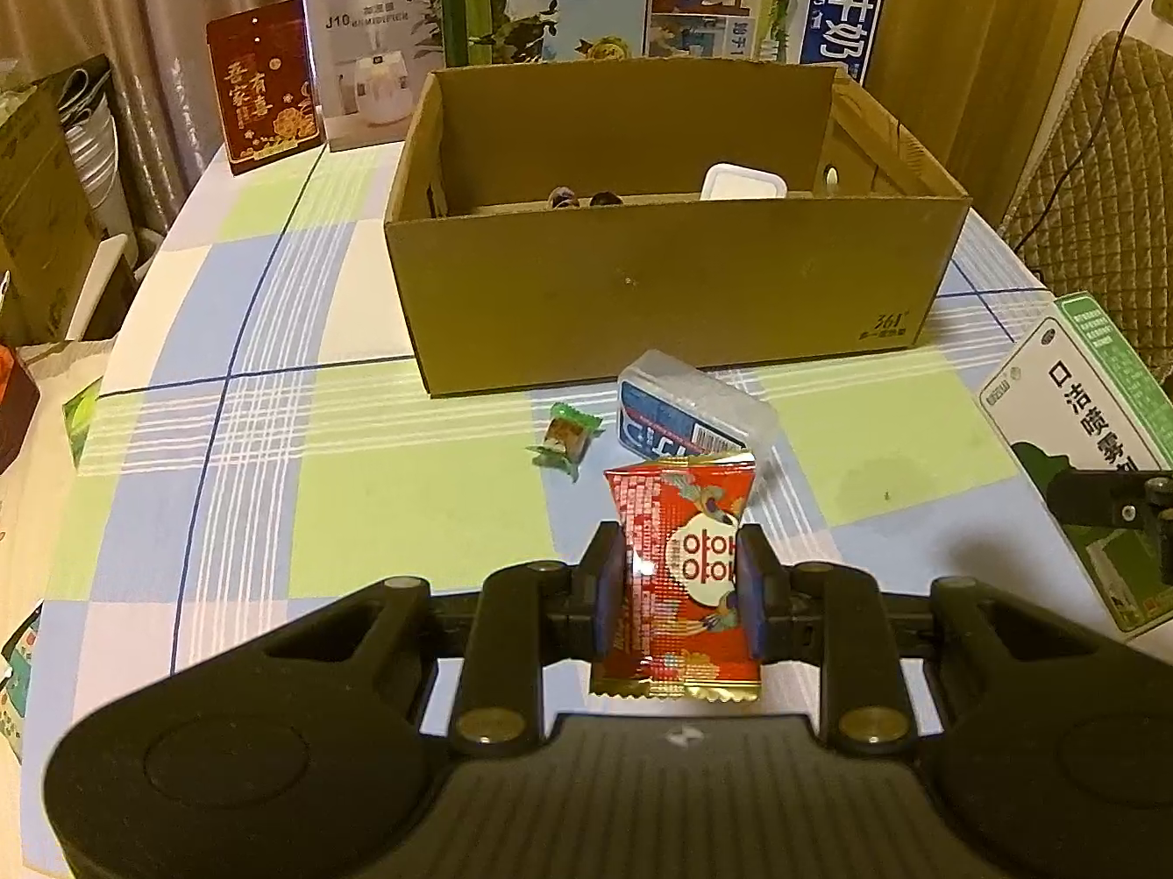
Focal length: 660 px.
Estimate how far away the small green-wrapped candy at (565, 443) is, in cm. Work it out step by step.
Real size ≈ 3.7 cm
Edges: (554, 468), (580, 411)
Size in the image = √((580 - 554)² + (468 - 411)²) = 63 px
Distance = focal length × real size / size in the image = 660 × 3.7 / 63 = 38.8 cm
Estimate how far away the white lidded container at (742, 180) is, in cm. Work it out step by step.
Real size ≈ 6.3 cm
Edges: (704, 181), (784, 181)
Size in the image = 784 - 704 = 80 px
Distance = focal length × real size / size in the image = 660 × 6.3 / 80 = 52.0 cm
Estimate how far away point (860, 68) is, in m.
0.721
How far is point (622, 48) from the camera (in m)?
0.620
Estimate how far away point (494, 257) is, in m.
0.324
